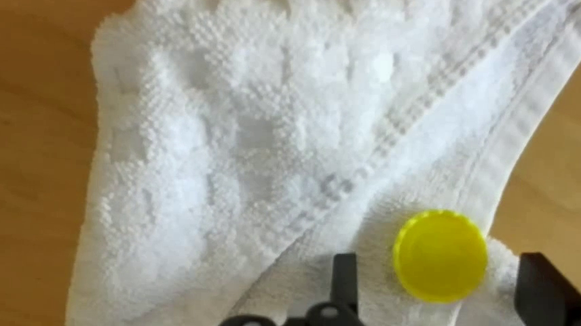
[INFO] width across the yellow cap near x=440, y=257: 3 cm
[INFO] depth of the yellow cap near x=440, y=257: 16 cm
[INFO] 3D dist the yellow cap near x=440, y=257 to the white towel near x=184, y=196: 8 cm
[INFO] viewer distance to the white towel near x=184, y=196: 13 cm
